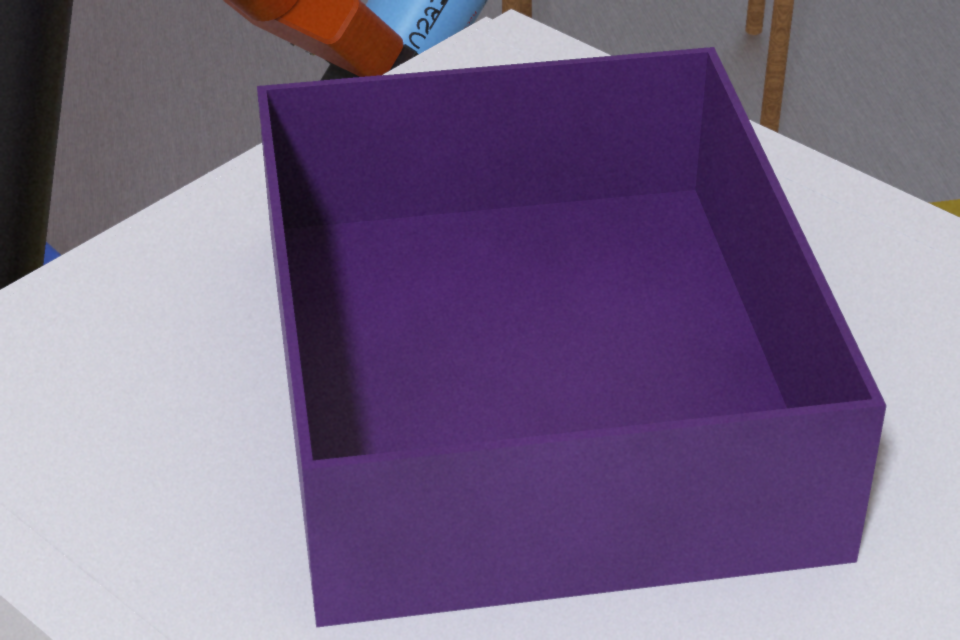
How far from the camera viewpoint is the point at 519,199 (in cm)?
54.7

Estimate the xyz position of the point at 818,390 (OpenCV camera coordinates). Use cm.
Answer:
(8.3, 1.7, 45.2)

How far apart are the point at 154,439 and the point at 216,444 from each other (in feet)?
0.053

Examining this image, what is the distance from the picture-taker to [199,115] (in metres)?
2.856

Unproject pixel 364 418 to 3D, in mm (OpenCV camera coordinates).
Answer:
(-30, 25, 478)

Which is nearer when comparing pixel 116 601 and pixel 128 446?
pixel 116 601

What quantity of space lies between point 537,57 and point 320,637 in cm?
25.6

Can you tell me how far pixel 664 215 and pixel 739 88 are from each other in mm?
2417

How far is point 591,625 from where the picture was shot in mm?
429

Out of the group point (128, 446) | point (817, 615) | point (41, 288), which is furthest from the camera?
point (41, 288)

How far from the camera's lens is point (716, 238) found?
1.759 ft

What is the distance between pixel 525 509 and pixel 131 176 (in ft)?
7.843

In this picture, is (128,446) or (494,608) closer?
(494,608)

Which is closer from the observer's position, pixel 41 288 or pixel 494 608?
pixel 494 608

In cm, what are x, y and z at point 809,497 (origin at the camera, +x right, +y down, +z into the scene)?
(7.6, 4.1, 42.6)

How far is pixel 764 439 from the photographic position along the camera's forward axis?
1.351 ft

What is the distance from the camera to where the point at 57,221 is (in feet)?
8.687

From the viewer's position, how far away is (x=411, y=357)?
1.630ft

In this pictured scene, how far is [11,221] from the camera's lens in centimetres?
84.8

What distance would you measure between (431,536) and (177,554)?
70 mm

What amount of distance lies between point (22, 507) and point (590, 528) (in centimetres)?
14.3

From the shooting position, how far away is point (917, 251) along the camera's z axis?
537 millimetres

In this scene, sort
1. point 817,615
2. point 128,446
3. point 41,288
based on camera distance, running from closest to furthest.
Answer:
point 817,615
point 128,446
point 41,288
